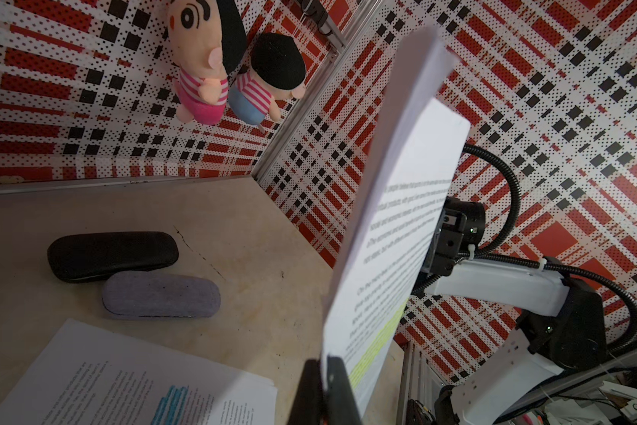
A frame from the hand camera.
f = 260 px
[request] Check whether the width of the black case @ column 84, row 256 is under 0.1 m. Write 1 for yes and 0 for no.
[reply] 1
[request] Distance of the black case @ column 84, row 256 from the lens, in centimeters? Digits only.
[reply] 34.5
